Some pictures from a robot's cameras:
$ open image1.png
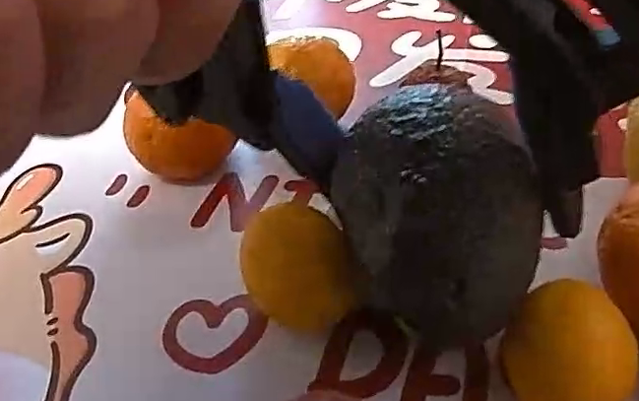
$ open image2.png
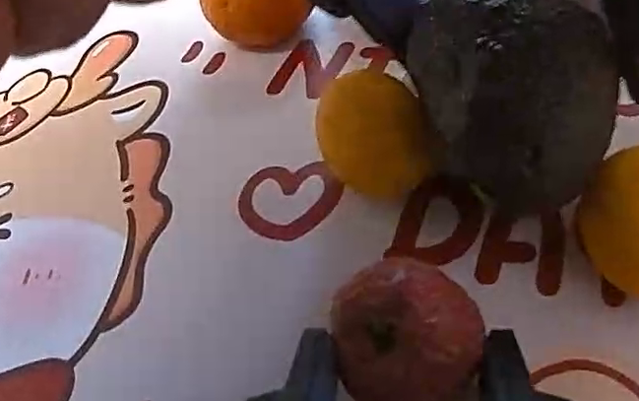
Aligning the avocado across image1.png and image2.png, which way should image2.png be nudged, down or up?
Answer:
down
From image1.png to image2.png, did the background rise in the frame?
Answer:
yes
